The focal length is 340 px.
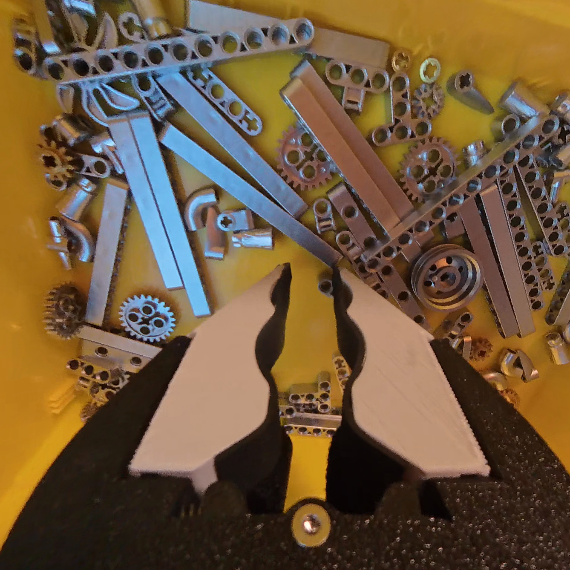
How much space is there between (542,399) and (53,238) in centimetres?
26.6

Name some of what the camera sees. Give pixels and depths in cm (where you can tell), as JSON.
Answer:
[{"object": "small grey connector", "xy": [324, 286]}, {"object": "grey wheel", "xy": [446, 277], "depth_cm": 15.4}, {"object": "small gear", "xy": [147, 315], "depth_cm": 16.8}]

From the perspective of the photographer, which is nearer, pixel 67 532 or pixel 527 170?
pixel 67 532

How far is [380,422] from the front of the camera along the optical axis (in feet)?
0.227

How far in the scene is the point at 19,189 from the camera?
0.437ft

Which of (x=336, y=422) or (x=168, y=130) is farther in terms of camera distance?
(x=336, y=422)

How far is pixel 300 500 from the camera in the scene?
15.7cm

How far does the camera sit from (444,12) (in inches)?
3.83

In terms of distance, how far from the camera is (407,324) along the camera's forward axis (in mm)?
98

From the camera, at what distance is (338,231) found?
0.493 ft

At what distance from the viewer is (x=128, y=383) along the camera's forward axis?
85 mm

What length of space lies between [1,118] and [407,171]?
5.53 inches

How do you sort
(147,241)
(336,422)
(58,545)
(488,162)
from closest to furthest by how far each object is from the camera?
(58,545)
(488,162)
(147,241)
(336,422)

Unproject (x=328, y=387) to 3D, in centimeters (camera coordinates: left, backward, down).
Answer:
(-2.5, -18.3, 5.7)

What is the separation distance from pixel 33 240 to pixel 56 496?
0.113m

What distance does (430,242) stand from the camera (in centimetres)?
15.4

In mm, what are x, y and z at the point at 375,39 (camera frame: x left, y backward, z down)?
(-33, -125, -86)
